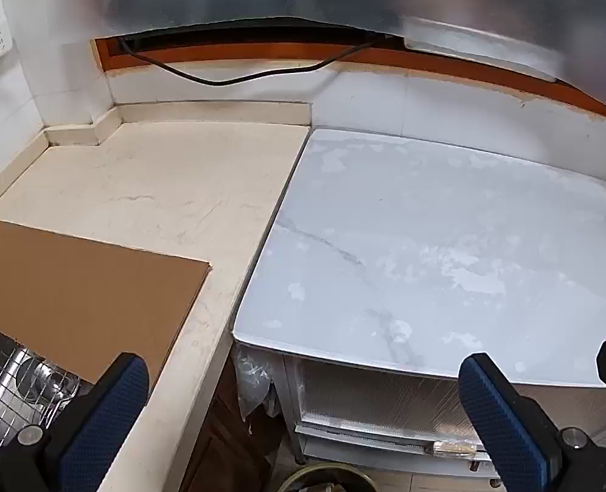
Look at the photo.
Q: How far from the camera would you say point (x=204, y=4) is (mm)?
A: ~413 mm
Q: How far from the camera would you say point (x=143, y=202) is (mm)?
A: ~493 mm
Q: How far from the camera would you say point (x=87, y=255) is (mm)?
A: ~416 mm
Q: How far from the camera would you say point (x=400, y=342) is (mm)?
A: ~336 mm
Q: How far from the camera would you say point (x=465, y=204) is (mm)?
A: ~467 mm
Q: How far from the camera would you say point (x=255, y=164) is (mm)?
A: ~540 mm
